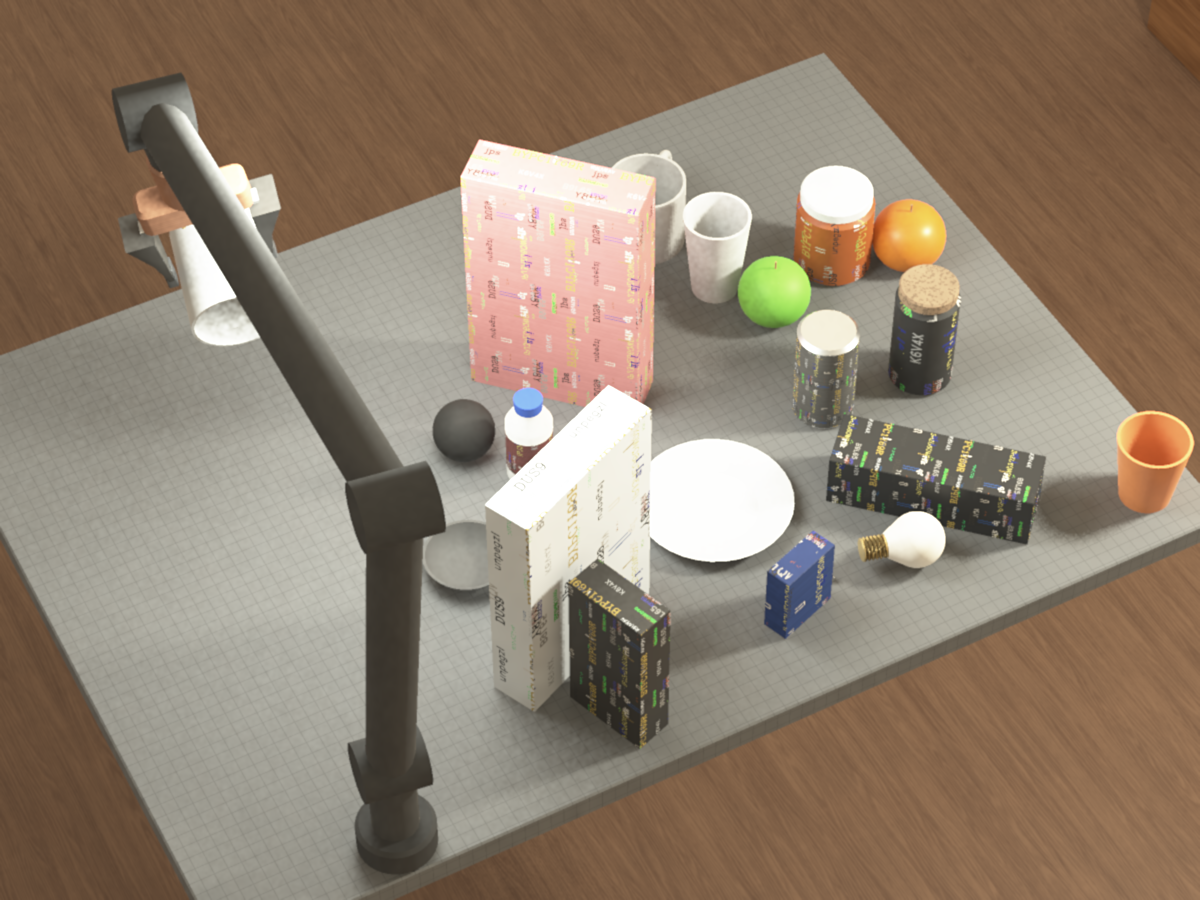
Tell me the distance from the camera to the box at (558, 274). Around 319 centimetres.
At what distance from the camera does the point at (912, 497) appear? 320 centimetres, roughly.
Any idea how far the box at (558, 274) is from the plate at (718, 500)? I'd say 29 centimetres.
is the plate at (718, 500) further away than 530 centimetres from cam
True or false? false
